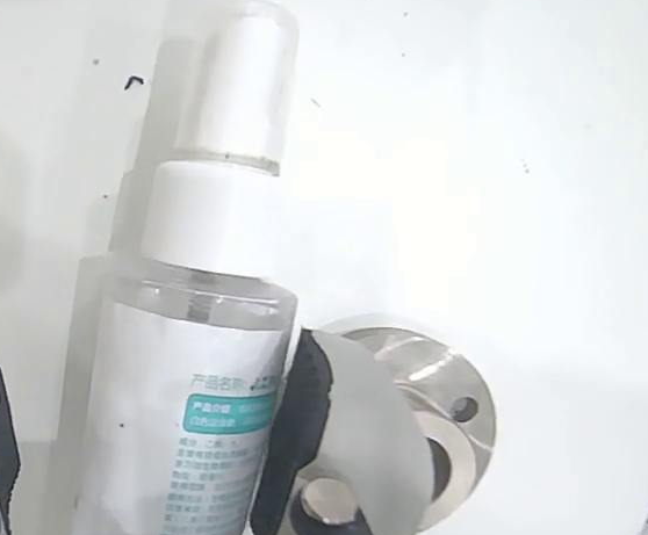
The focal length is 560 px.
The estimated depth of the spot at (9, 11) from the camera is 11.4 centimetres.
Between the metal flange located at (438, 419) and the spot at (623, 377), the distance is 5.3 centimetres.
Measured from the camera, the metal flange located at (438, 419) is 14.4 centimetres away.
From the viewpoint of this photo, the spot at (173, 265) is 9.9 centimetres away.
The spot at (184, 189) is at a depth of 10.0 centimetres.
